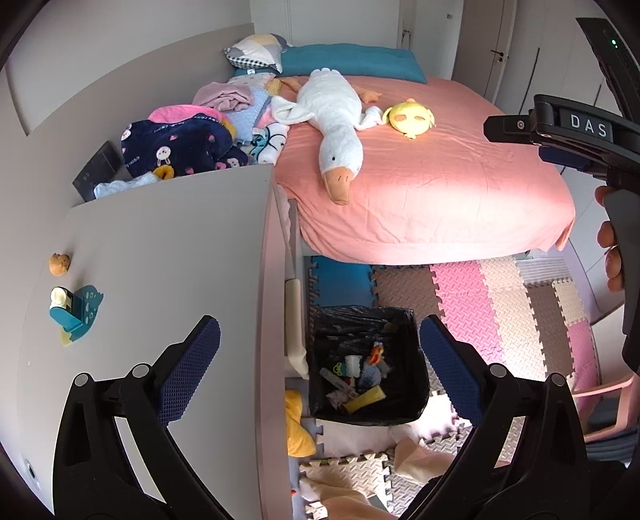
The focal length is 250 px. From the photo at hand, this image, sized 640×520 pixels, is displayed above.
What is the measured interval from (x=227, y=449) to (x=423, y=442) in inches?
34.14

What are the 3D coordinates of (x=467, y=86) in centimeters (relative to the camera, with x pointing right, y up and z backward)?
(172.9, 200.4, -203.2)

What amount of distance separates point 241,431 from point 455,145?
3.798ft

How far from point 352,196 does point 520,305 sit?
1.03 metres

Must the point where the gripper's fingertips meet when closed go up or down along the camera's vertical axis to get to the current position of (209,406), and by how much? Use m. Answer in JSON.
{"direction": "down", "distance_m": 0.091}

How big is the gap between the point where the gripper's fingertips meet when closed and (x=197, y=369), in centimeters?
7.0

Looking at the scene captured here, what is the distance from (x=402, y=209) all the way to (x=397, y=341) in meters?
0.48

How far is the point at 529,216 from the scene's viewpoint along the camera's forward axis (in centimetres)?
79.9

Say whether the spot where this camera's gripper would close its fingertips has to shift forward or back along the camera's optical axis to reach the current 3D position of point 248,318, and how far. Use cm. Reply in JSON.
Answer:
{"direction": "forward", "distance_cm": 7.7}

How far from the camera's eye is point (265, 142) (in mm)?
739

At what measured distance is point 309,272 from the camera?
108.8 cm

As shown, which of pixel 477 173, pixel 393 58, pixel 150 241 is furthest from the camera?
pixel 393 58

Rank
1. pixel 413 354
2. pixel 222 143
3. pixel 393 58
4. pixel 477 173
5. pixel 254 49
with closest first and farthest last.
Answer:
pixel 222 143 < pixel 413 354 < pixel 477 173 < pixel 254 49 < pixel 393 58

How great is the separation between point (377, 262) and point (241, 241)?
0.82 metres

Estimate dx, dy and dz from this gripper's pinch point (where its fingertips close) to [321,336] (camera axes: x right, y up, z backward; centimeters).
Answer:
(-0.1, -23.0, -64.4)

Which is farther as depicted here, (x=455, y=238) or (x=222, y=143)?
(x=455, y=238)

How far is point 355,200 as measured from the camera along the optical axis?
2.473ft

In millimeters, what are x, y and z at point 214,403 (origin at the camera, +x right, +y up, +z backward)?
(-88, -123, -163)

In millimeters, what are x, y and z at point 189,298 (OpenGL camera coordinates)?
(-130, -42, -217)

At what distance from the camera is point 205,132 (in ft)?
1.51

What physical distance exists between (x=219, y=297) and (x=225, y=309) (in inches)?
0.60

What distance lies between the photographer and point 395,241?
0.91 m

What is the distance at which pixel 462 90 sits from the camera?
139.6 cm

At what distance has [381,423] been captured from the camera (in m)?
0.55

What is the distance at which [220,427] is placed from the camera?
15.2 centimetres

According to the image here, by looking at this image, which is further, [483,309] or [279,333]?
[483,309]

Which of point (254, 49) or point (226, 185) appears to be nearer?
point (226, 185)
